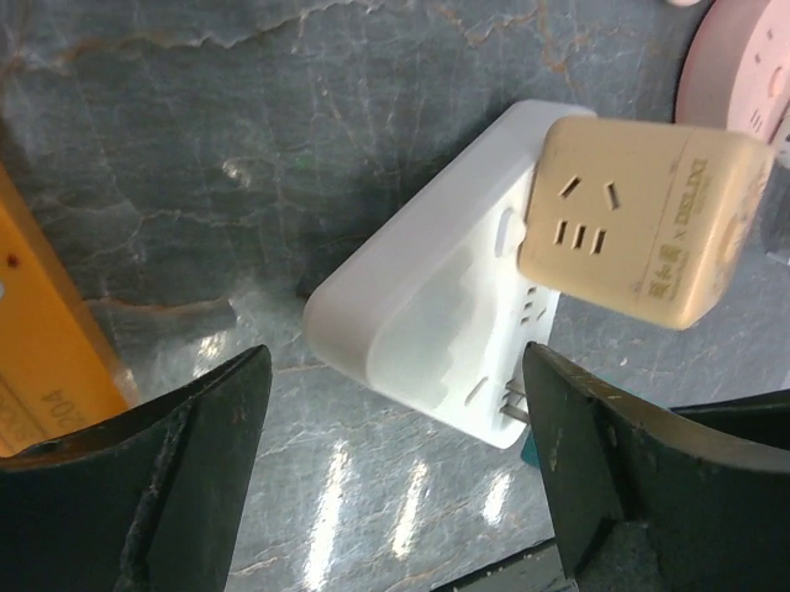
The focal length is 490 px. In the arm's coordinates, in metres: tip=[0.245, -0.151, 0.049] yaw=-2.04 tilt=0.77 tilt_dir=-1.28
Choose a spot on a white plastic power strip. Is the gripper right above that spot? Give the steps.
White plastic power strip: at (420, 321)
Where the gripper would land: (396, 358)
Gap right in the picture: about 0.007 m
Gap up in the picture: about 0.011 m
Picture right, in the arm's axes = (cos(yaw), sin(yaw)) = (cos(-2.04), sin(-2.04)) = (-0.452, -0.892)
Picture up, in the arm's axes = (-sin(yaw), cos(yaw)) = (0.892, -0.452)
Move = gap right * picture right + gap up * picture up = 0.007 * (-0.452, -0.892) + 0.011 * (0.892, -0.452) = (0.007, -0.011) m
Goal = tip + move = (0.245, -0.151) + (0.007, -0.011) = (0.252, -0.162) m
Length of the move = sqrt(0.007^2 + (-0.011)^2) = 0.013 m
Lined up (within 0.02 m)? 0.013 < 0.02, so yes
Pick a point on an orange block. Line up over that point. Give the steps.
Orange block: at (49, 358)
Where the gripper would land: (396, 358)
Gap right in the picture: about -0.085 m
Gap up in the picture: about 0.021 m
Picture right, in the arm's axes = (cos(yaw), sin(yaw)) = (cos(-2.04), sin(-2.04)) = (-0.452, -0.892)
Picture up, in the arm's axes = (-sin(yaw), cos(yaw)) = (0.892, -0.452)
Move = gap right * picture right + gap up * picture up = -0.085 * (-0.452, -0.892) + 0.021 * (0.892, -0.452) = (0.057, 0.066) m
Goal = tip + move = (0.245, -0.151) + (0.057, 0.066) = (0.302, -0.085) m
Length of the move = sqrt(0.057^2 + 0.066^2) = 0.087 m
Lined up before moving (within 0.02 m)? 0.087 >= 0.02, so no
